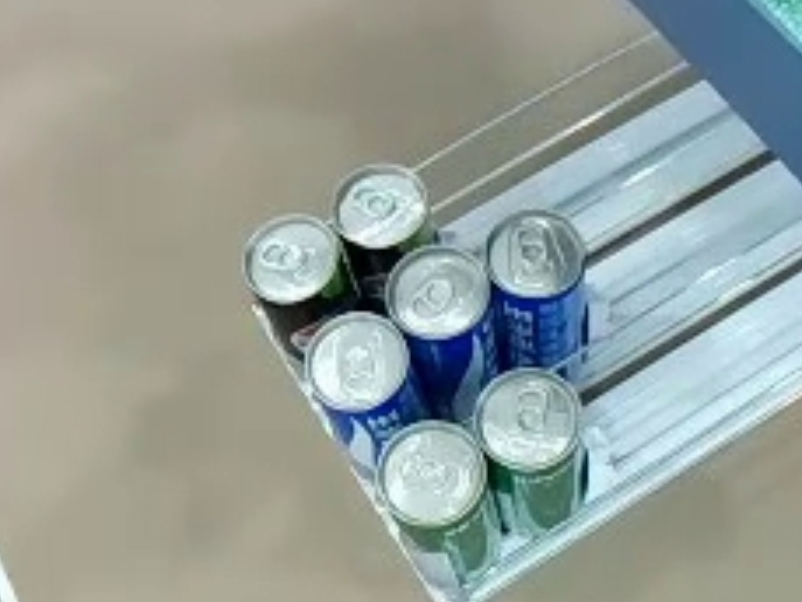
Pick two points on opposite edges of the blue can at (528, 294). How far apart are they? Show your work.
Physical size ≈ 4.6 cm
Edges: (495, 294), (586, 294)
Size in the image = 586 − 495 = 91 px
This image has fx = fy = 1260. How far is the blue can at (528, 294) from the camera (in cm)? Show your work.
Depth = focal length × physical size ÷ size in the image = 1260 × 4.6 ÷ 91 = 63.7 cm
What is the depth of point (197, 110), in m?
0.828
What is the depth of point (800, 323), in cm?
76.0
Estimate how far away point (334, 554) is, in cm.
72.2
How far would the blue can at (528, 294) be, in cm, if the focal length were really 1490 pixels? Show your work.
Depth = focal length × physical size ÷ size in the image = 1490 × 4.6 ÷ 91 = 75.3 cm
